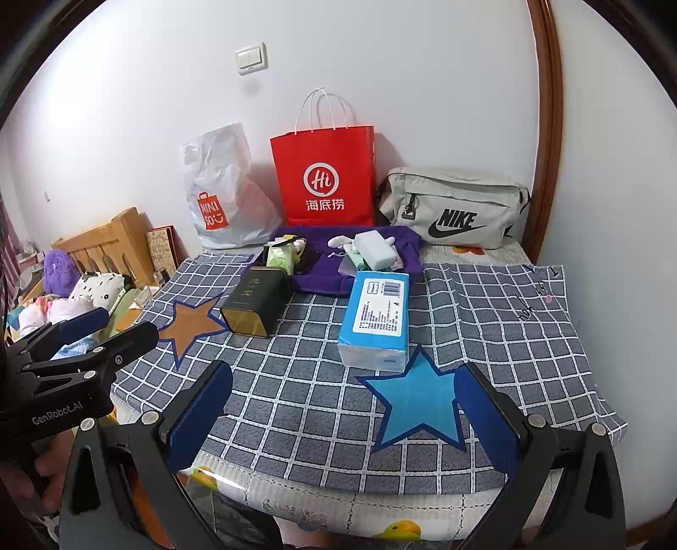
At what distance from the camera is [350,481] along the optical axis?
22.9 cm

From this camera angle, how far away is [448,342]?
0.369 metres

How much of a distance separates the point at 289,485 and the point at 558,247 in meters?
0.796

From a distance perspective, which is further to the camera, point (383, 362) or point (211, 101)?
point (211, 101)

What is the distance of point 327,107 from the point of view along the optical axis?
558mm

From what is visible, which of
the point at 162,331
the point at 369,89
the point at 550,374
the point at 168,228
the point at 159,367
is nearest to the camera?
the point at 550,374

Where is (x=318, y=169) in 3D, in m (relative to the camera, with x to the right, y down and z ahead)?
(-0.059, -0.274, 0.557)

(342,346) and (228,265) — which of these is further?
(228,265)

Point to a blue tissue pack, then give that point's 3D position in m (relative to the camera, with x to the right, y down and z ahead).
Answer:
(378,317), at (0.047, 0.041, 0.352)

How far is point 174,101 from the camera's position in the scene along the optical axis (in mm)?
547

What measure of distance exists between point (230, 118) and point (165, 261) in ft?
2.082

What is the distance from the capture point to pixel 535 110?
1.442ft

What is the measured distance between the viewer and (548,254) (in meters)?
0.590

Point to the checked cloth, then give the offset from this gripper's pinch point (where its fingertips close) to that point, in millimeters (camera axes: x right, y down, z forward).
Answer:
(321, 393), offset (-31, 104, 197)

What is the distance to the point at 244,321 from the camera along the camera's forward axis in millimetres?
397

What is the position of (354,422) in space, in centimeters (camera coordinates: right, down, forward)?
(1.3, 16.6, 29.3)

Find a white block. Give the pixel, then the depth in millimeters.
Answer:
(376, 250), 486 millimeters

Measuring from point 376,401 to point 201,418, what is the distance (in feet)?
0.894

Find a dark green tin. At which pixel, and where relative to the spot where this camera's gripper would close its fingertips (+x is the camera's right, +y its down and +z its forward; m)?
[253, 301], offset (-0.142, -0.015, 0.263)

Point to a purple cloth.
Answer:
(321, 273)

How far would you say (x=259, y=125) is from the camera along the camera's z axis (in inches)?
23.71

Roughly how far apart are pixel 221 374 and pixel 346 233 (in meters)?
0.559
